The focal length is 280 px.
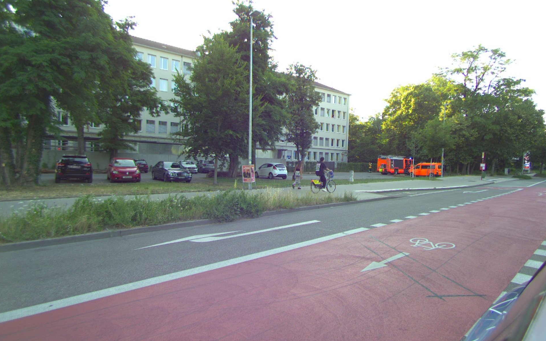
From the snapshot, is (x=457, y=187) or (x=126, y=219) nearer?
(x=126, y=219)

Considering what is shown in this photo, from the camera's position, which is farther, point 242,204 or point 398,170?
point 398,170

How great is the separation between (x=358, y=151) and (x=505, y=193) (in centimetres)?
4287

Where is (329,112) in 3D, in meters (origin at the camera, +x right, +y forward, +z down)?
(12.78, 65.17, -12.80)

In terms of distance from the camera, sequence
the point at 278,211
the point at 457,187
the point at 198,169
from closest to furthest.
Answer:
1. the point at 278,211
2. the point at 457,187
3. the point at 198,169

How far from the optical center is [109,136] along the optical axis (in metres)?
30.4

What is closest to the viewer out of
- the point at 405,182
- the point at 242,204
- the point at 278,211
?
the point at 242,204

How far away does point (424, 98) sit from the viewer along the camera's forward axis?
55742mm

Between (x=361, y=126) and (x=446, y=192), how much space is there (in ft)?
207

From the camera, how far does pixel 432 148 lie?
3015cm

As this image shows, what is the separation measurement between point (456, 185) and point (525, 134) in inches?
1308

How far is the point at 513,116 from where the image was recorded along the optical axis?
1737 inches

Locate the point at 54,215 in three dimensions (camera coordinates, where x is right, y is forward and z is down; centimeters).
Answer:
(-484, 625, 96)

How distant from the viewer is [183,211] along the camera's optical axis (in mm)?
7833

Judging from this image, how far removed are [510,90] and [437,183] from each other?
1399 inches

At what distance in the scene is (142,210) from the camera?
7.06 metres

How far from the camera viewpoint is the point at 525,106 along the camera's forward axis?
44.8 metres

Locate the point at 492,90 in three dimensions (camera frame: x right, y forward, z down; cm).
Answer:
(3711, 4843, -1299)

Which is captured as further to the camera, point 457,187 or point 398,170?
point 398,170

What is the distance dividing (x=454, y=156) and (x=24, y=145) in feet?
181

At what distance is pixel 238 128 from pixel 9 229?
42.3ft

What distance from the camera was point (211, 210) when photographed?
8.00 meters

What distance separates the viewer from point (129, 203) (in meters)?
6.53
